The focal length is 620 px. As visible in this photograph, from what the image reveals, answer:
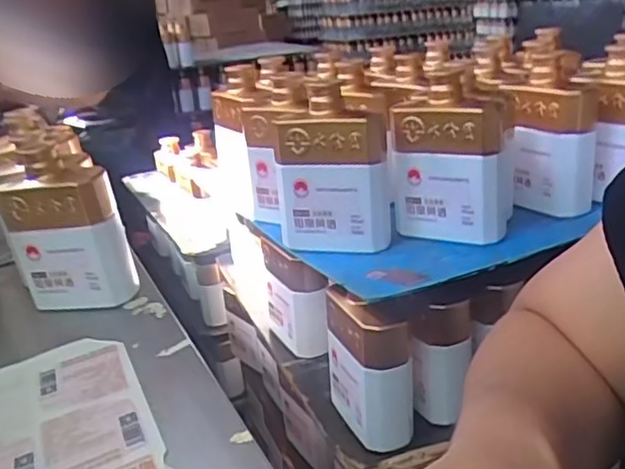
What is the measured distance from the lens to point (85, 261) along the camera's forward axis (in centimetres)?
61.1

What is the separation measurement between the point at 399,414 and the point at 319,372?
0.167 metres

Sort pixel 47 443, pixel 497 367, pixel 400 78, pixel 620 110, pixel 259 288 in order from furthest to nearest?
pixel 259 288
pixel 400 78
pixel 620 110
pixel 47 443
pixel 497 367

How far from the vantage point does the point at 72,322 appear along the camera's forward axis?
25.18 inches

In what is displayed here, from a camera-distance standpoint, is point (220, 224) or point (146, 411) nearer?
point (146, 411)

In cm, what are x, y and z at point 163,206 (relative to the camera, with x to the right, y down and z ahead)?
(-37.2, -7.1, 155.9)

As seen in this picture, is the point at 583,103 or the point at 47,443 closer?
the point at 47,443

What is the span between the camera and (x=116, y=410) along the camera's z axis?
1.568 feet

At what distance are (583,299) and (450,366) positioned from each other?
337 mm

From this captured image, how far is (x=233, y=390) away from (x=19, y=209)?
0.832 meters

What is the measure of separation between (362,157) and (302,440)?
1.483ft

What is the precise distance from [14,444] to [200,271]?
0.789 metres

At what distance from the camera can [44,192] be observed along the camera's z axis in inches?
23.10

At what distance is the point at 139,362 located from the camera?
0.536m

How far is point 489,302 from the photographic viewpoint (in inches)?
24.27

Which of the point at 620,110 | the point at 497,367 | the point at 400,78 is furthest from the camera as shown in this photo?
the point at 400,78

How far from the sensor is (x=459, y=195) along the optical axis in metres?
0.600

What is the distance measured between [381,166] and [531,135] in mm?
189

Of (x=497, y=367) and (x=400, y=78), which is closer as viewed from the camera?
(x=497, y=367)

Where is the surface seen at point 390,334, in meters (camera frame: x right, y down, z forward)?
(0.071, 0.090, 0.560)

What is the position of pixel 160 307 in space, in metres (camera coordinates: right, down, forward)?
(-0.149, 0.072, 0.609)

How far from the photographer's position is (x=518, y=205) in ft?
2.253

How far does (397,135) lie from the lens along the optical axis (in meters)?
0.607
